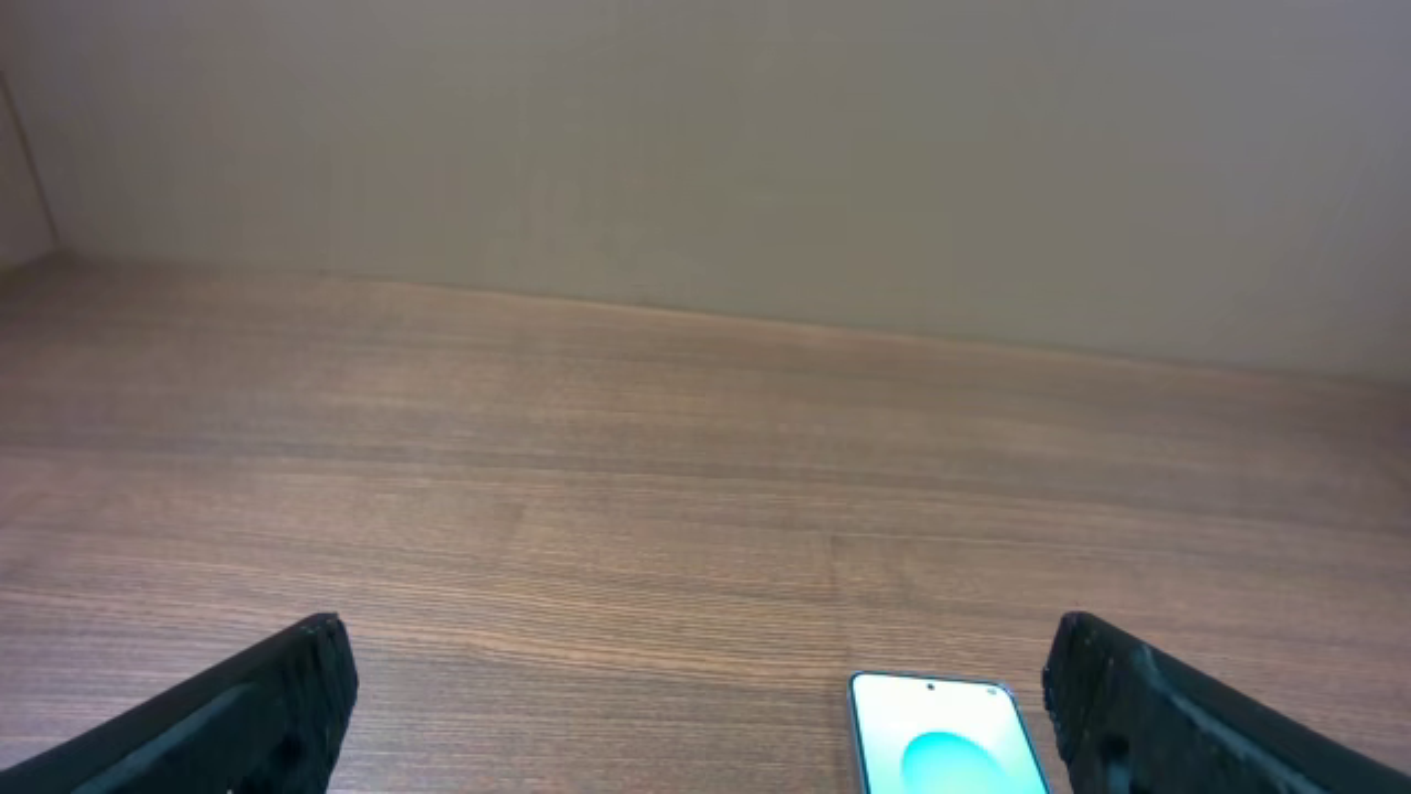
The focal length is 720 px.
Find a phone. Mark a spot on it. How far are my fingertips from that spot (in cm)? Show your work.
Where the fingertips would meet: at (699, 651), depth ≈ 9.5 cm
Phone: at (938, 726), depth ≈ 27.7 cm
Ahead = object depth − fingertip depth = 27.7 − 9.5 = 18.2 cm
Right of the fingertips ≈ 9.1 cm
Down from the fingertips ≈ 9.4 cm
Straight-line distance = √(ahead² + right² + down²) = √(18.2² + 9.1² + 9.4²) = 22.4 cm
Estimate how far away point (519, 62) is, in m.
0.525
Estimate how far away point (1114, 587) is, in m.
0.372
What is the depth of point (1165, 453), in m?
0.499
